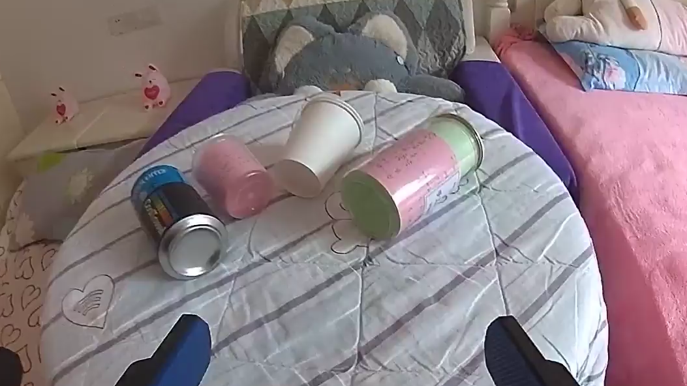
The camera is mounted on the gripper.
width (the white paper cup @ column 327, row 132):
63 mm
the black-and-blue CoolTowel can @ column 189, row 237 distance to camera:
309 mm
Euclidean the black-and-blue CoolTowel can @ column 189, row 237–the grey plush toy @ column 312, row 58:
826 mm
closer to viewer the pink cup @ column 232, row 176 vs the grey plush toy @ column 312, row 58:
The pink cup
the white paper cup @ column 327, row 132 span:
111 mm
